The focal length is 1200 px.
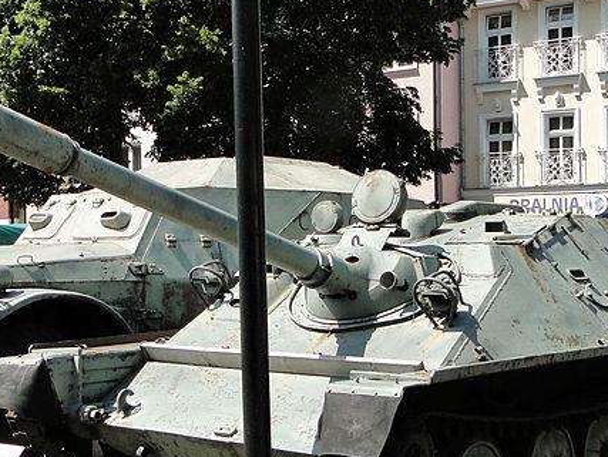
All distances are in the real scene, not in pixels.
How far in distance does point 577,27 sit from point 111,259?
17.2 metres

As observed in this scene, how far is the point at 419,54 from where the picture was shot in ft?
60.1

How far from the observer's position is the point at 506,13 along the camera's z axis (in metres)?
26.1

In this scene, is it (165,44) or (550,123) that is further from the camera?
(550,123)

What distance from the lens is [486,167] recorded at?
2634 centimetres

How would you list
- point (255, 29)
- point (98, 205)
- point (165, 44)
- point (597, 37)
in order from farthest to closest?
point (597, 37)
point (165, 44)
point (98, 205)
point (255, 29)

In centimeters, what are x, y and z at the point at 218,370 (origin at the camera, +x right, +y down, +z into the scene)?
(-53, 89, 748)

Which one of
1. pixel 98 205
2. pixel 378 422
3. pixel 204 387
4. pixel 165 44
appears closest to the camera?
pixel 378 422

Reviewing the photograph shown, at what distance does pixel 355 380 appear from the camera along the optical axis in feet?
20.7

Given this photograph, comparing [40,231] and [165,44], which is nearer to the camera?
[40,231]

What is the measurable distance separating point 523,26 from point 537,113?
188 centimetres

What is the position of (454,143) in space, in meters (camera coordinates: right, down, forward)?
(3.34, -1.89, 26.68)

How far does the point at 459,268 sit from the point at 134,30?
1005 cm

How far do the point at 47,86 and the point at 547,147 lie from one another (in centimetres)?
1238

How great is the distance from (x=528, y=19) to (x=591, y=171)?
357 cm

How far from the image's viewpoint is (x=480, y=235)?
25.6 ft

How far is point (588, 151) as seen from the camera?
24831 mm

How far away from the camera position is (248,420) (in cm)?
453

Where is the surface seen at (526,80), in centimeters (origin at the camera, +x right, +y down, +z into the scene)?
(472, -315, 2568)

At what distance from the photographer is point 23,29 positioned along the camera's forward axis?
1671cm

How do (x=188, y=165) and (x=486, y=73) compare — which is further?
(x=486, y=73)

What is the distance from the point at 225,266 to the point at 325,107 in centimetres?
726

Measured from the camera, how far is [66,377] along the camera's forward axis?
24.3 feet
